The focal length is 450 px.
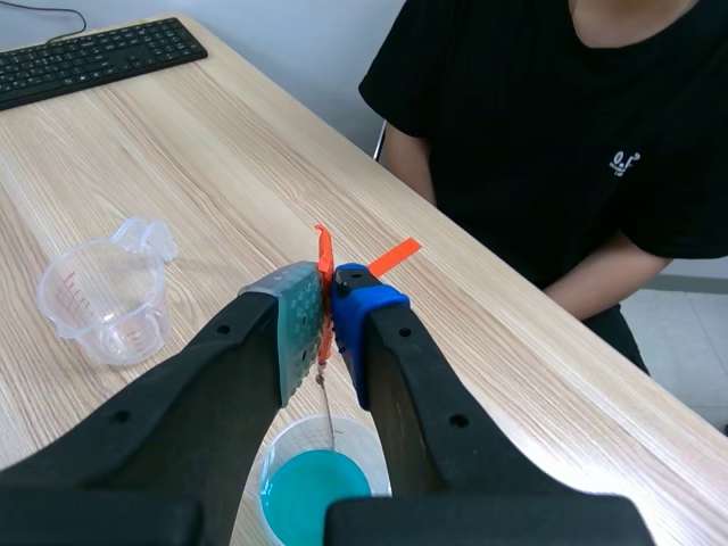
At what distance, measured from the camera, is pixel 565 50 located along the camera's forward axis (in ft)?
1.54

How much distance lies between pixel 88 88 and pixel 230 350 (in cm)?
73.8

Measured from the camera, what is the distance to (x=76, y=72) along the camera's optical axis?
25.24 inches

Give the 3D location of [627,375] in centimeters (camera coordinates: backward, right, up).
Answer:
(-46.3, 26.9, -11.1)

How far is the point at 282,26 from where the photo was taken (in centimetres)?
82.7

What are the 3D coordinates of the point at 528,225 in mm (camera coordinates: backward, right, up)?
(-629, 222, 63)

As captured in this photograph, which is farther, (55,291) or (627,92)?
(627,92)

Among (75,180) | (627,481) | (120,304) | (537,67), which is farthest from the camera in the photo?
(75,180)

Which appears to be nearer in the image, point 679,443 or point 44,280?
point 44,280

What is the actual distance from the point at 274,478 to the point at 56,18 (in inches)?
36.43

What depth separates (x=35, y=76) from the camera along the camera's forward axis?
623mm

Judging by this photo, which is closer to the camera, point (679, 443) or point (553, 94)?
point (679, 443)

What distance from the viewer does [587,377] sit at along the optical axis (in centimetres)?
45.8

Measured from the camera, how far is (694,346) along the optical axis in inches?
53.53

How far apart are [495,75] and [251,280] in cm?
37.0

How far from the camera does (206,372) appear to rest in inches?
2.90

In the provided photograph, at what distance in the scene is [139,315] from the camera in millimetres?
349

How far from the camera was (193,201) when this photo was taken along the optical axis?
537 mm

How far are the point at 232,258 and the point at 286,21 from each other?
557mm

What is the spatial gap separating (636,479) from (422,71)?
20.64 inches

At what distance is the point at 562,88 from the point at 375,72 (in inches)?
10.78

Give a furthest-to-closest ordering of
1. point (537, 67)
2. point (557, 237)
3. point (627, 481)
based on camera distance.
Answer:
point (557, 237) > point (537, 67) > point (627, 481)

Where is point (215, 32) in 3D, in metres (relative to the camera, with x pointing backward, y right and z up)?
(-0.827, -0.292, 0.447)
